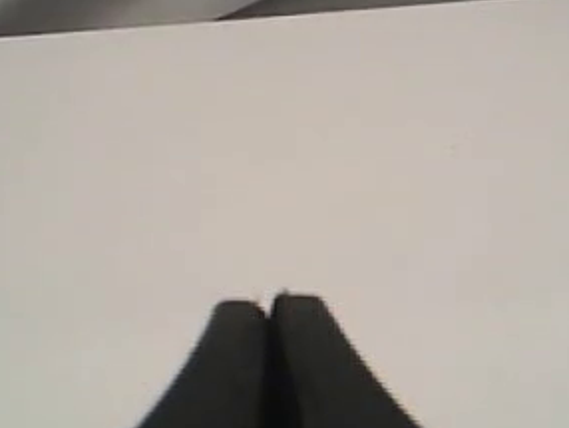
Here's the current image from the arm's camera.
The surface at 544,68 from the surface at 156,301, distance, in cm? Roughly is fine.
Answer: 29 cm.
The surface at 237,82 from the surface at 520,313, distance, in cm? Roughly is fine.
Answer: 26 cm.
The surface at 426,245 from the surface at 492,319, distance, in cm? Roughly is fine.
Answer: 6 cm.
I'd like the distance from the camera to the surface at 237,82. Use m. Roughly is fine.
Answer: 0.61 m.
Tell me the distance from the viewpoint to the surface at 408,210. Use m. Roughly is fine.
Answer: 0.48 m.
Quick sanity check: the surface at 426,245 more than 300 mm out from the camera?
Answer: Yes.
